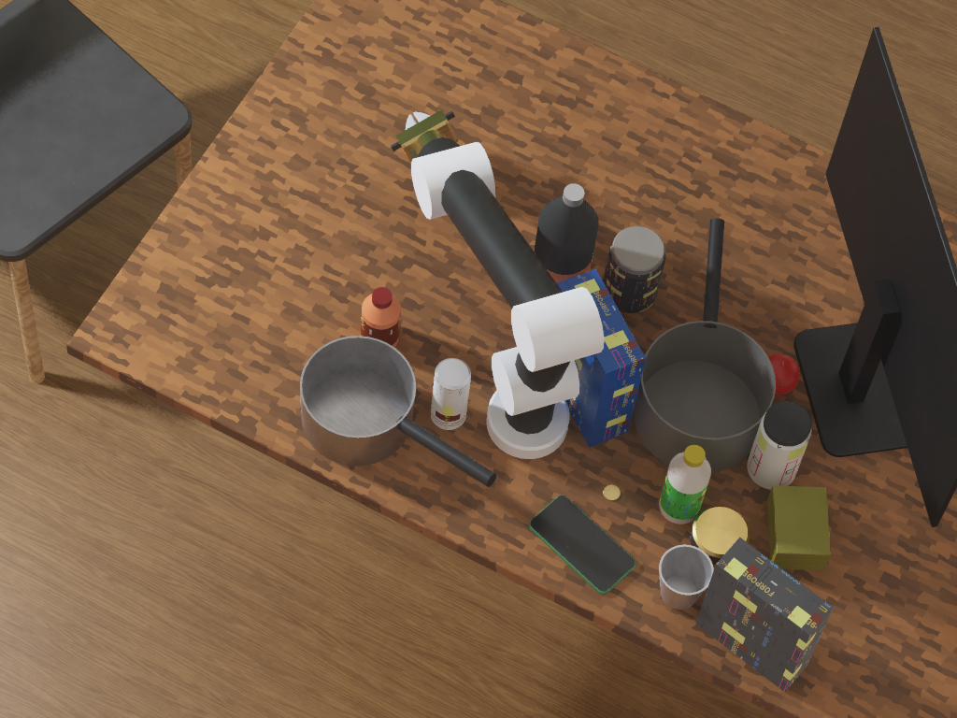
Measured from the camera, the can located at x=450, y=394 is 3.75 metres away.
The distance of the point at x=859, y=706 from the jar located at x=635, y=268 is about 0.73 metres.
The photo places the box located at x=763, y=614 at a depth of 3.56 metres.
